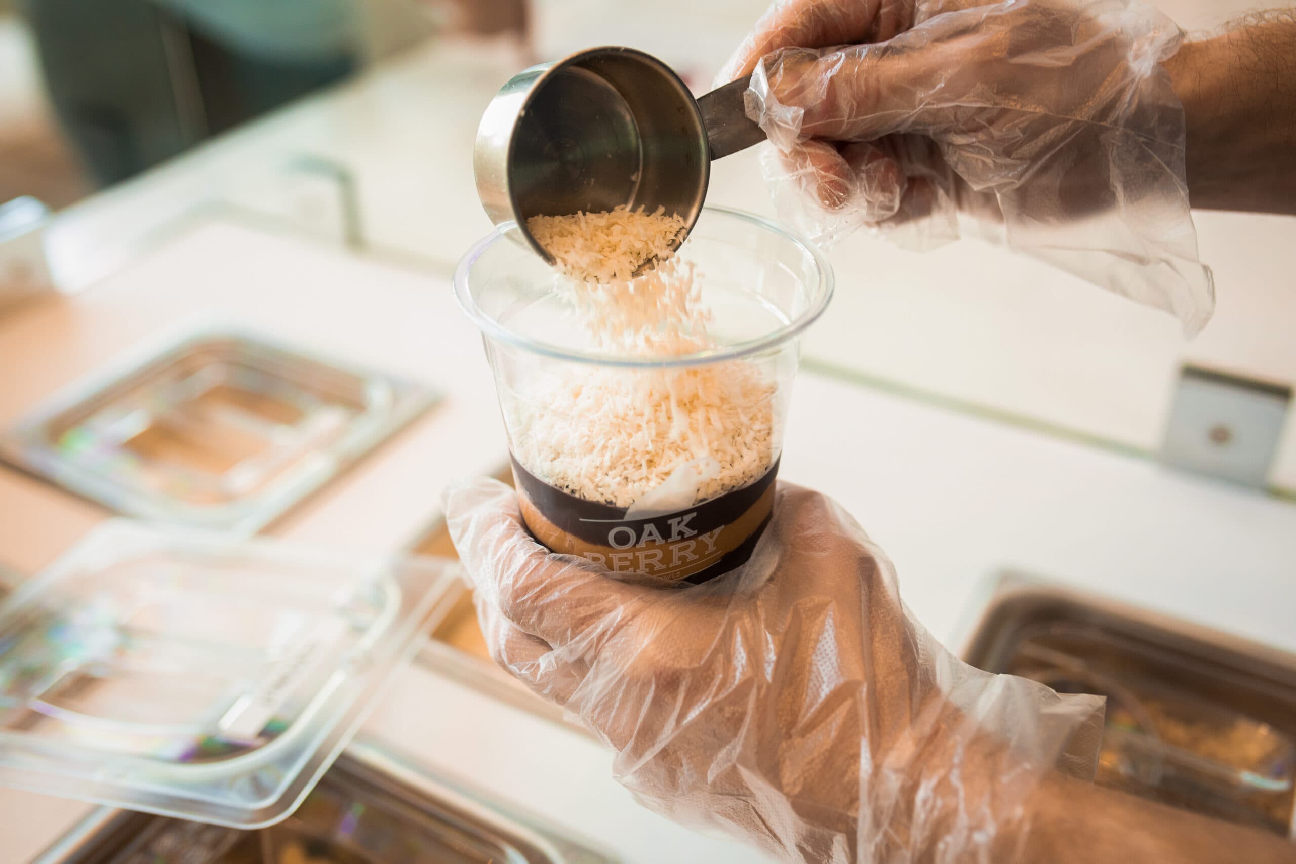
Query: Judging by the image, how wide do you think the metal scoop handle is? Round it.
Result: 2 centimeters
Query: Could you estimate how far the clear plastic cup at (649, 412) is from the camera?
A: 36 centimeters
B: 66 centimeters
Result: A
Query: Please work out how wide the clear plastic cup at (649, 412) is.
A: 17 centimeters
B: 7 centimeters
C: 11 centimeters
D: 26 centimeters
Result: C
